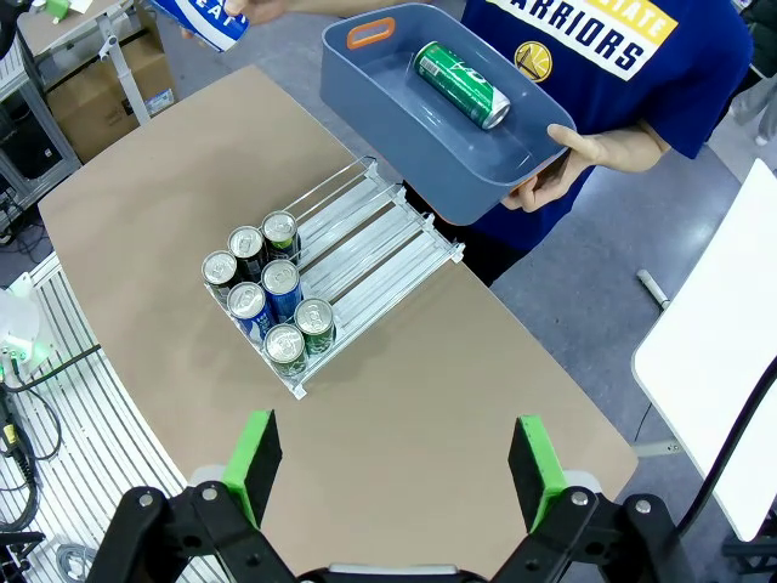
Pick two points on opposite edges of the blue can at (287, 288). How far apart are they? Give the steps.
Real size ≈ 4.4 cm
Endpoints: (268, 295), (299, 284)
Size in the image = √((299 − 268)² + (295 − 284)²) = 33 px
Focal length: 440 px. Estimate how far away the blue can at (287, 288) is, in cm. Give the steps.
Distance from the camera = focal length × real size / size in the image = 440 × 4.4 / 33 = 58.7 cm
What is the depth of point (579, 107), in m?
0.54
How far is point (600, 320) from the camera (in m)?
1.81
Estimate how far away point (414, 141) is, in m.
0.45
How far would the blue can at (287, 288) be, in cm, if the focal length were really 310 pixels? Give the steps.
Distance from the camera = focal length × real size / size in the image = 310 × 4.4 / 33 = 41.3 cm
